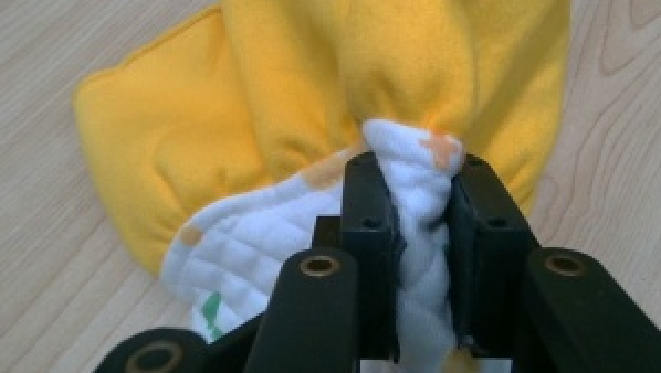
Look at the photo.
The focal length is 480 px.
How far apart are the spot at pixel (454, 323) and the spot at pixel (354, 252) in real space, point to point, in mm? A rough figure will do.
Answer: 24
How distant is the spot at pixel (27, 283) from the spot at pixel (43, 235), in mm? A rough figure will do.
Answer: 17
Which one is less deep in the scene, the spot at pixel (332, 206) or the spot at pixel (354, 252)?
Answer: spot at pixel (354, 252)
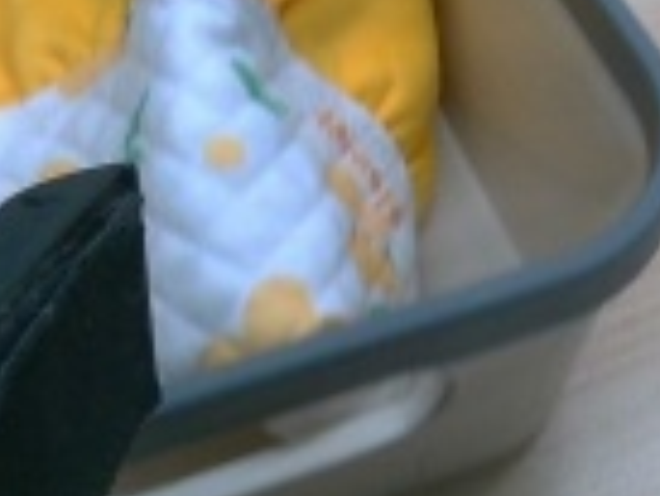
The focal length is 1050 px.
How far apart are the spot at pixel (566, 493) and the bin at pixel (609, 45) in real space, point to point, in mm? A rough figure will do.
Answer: 100
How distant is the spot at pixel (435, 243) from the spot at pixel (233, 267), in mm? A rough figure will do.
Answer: 97
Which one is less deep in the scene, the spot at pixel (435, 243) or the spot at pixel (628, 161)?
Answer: spot at pixel (628, 161)
